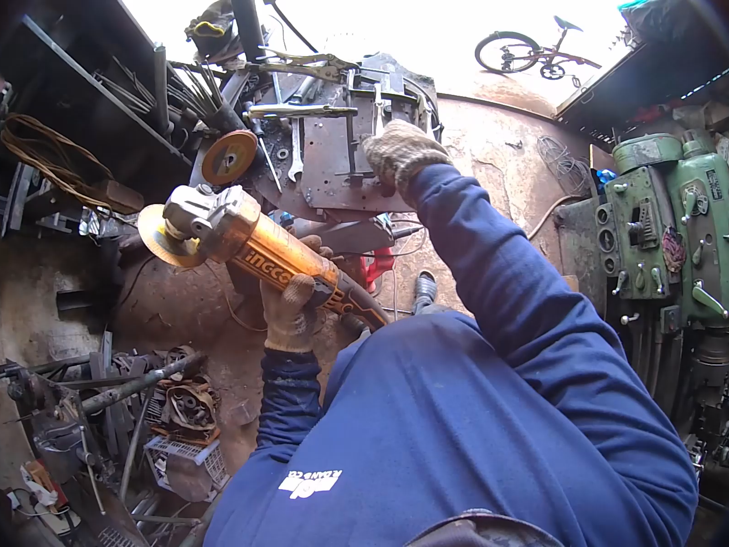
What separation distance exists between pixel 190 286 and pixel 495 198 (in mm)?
1733

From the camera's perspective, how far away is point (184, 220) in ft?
0.76

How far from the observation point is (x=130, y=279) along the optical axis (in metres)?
1.30

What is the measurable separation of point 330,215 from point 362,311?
213mm

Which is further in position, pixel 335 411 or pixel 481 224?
pixel 335 411

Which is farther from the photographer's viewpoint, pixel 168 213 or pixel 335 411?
pixel 335 411

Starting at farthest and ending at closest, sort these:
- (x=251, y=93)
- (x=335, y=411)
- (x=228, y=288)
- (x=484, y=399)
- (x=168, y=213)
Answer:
(x=228, y=288) → (x=251, y=93) → (x=335, y=411) → (x=168, y=213) → (x=484, y=399)

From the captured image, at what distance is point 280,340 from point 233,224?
167 millimetres

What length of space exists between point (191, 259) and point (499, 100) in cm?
202.1

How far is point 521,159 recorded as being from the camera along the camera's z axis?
1.45 meters

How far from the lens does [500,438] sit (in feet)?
0.55

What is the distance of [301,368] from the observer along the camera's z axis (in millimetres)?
356

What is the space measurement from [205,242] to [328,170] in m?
0.33

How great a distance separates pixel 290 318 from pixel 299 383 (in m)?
0.10

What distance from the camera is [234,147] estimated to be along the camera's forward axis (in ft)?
1.32

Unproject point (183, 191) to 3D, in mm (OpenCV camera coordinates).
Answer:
(-188, -87, 239)

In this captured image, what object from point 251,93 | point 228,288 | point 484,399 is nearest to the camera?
point 484,399

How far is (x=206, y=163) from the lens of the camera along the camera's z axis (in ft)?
1.26

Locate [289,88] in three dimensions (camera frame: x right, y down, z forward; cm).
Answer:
(-18.2, -45.0, 55.6)

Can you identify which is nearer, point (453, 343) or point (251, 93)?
point (453, 343)

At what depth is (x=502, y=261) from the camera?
0.777ft

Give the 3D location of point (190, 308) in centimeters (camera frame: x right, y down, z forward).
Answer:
(-93.6, 18.1, 129.1)

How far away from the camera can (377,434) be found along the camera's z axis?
0.23 metres
